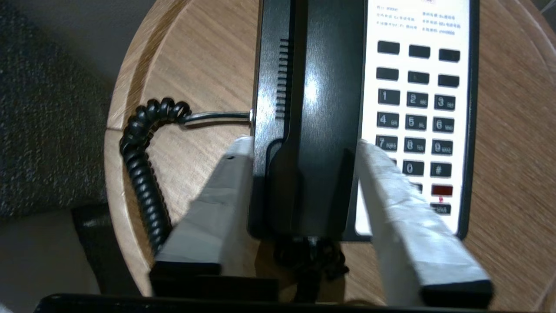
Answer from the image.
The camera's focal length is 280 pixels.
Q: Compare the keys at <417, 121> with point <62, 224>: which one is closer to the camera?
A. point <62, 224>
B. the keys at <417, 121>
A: B. the keys at <417, 121>
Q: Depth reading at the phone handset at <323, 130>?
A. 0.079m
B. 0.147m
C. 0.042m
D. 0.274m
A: B. 0.147m
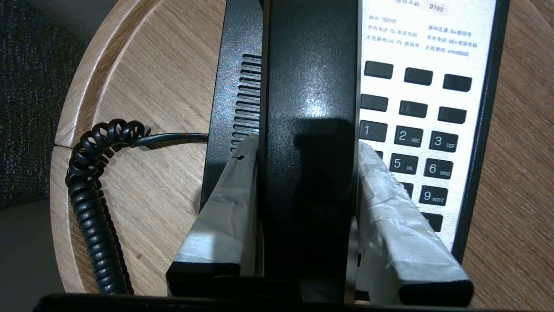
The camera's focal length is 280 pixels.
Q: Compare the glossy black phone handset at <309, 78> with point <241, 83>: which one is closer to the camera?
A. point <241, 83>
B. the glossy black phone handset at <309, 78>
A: B. the glossy black phone handset at <309, 78>
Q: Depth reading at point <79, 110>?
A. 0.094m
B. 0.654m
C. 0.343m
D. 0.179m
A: D. 0.179m
